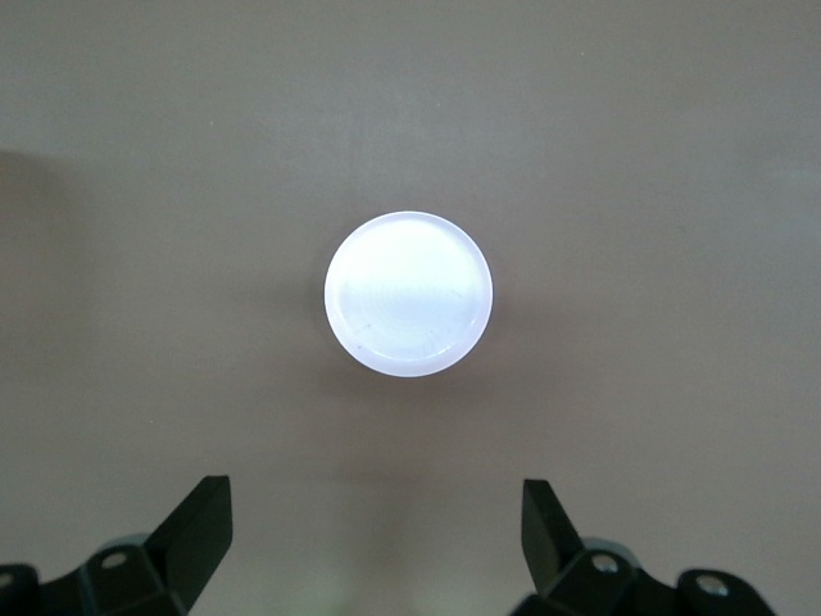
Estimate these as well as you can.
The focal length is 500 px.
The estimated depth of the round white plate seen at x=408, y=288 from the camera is 560 mm.
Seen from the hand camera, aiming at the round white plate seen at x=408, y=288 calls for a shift up.
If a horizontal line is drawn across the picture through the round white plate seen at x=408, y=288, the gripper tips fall below it.
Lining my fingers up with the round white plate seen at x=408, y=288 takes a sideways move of 9 mm to the right.
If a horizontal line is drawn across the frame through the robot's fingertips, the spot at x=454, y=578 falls below it.
